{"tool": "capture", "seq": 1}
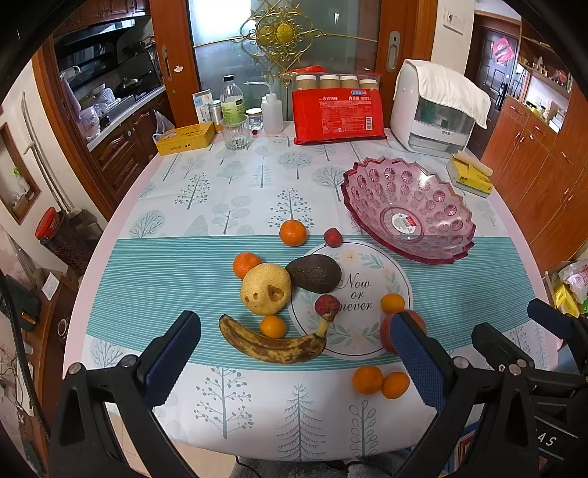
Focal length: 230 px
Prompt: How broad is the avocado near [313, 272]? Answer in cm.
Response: approx. 5.3 cm

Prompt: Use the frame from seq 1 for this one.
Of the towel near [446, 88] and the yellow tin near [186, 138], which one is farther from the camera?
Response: the yellow tin

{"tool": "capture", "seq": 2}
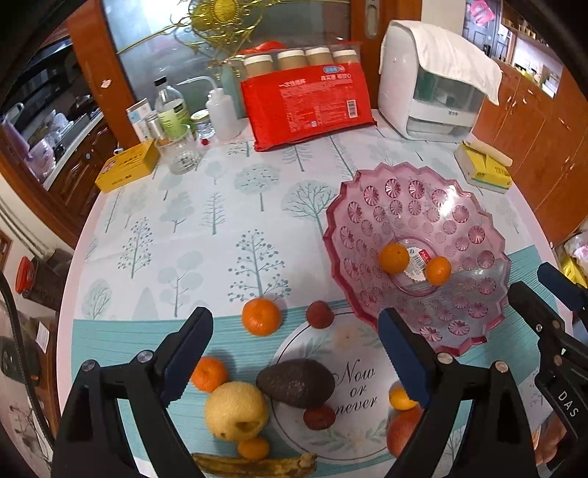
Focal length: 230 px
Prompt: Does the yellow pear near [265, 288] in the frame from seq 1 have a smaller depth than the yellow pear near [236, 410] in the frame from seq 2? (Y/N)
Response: N

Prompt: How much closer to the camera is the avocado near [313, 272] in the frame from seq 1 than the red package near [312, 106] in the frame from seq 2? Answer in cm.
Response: 7.3 cm

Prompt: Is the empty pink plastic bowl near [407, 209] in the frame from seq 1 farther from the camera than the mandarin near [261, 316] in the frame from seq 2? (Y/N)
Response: Y

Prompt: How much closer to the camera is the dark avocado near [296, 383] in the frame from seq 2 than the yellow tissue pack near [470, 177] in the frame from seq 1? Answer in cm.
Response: 26.5 cm

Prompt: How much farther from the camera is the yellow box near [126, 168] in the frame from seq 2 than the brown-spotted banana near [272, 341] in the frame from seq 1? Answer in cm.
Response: 14.3 cm

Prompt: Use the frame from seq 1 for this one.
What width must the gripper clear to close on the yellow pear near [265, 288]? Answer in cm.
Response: approx. 6.6 cm

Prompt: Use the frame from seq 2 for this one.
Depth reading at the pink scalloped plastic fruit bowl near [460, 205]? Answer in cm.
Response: approx. 28.2 cm

